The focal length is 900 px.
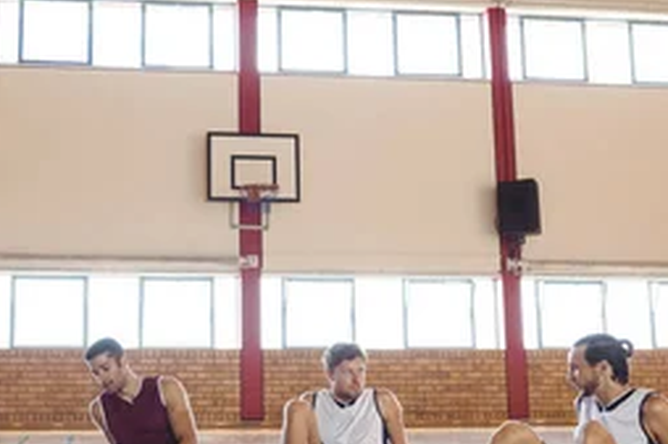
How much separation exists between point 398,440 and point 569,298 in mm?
10246

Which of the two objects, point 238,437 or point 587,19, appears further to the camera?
point 587,19

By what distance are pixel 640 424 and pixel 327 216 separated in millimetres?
9398

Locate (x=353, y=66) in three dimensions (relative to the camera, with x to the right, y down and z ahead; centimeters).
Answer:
(24, -226, 1336)

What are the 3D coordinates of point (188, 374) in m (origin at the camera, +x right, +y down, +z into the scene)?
(-1.99, 2.08, 12.02)

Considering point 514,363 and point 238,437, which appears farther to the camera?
point 514,363

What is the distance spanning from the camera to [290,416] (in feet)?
12.5

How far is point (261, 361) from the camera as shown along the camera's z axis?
12.3 metres

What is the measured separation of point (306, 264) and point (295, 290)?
1.65ft

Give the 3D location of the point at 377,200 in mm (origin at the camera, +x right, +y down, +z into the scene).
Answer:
(566, -292, 12947)

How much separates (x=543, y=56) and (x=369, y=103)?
112 inches

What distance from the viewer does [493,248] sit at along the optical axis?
13.2 m

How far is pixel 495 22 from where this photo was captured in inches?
539

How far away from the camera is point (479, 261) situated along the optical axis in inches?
517

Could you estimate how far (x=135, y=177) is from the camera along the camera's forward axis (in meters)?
12.1

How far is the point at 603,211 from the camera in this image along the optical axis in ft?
44.9

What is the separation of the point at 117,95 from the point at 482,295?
5968 millimetres

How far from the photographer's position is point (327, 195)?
1277 cm

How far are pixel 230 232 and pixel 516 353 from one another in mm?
4374

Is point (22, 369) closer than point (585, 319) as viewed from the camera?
Yes

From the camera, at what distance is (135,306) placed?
12.2 meters
